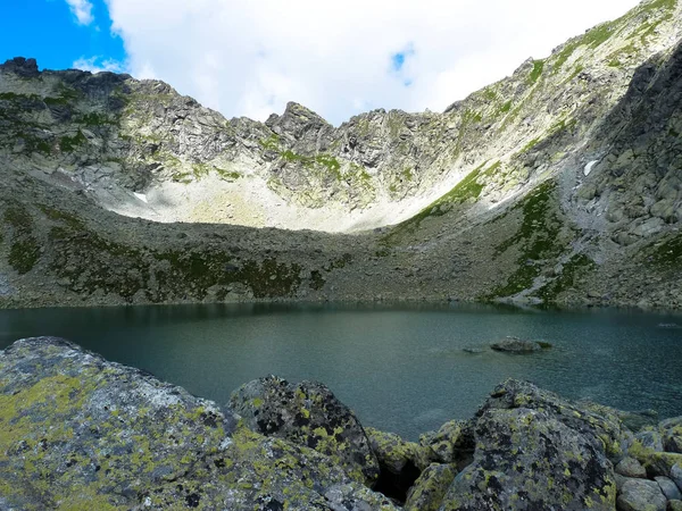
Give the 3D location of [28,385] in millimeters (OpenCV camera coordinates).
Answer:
(-5198, 2168, 7273)

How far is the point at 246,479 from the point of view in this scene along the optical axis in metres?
6.45

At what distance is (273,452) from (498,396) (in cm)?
892

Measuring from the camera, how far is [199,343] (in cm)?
6203

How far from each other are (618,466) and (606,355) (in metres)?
47.9

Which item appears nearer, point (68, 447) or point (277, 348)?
point (68, 447)

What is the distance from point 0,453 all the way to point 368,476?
27.7 ft

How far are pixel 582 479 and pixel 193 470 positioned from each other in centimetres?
743

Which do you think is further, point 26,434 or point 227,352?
point 227,352

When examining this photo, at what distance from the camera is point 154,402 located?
7.32 meters

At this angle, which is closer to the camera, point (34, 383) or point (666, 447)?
point (34, 383)

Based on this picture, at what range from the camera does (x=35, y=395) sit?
23.3 ft

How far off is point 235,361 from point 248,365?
105 inches

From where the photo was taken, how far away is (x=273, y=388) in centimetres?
1244

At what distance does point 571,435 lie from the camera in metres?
9.45

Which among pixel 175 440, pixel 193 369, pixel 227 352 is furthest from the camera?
pixel 227 352

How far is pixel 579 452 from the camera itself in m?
9.07

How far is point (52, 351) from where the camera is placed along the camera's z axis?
8.22 m

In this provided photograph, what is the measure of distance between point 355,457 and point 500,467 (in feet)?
13.7

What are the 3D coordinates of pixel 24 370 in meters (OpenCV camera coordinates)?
(-5.50, 2.00, 7.59)

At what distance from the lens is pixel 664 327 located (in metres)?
65.8

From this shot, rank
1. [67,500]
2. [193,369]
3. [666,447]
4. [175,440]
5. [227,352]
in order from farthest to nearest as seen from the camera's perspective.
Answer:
[227,352] → [193,369] → [666,447] → [175,440] → [67,500]

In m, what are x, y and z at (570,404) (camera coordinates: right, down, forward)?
(6.91, 4.51, 13.17)
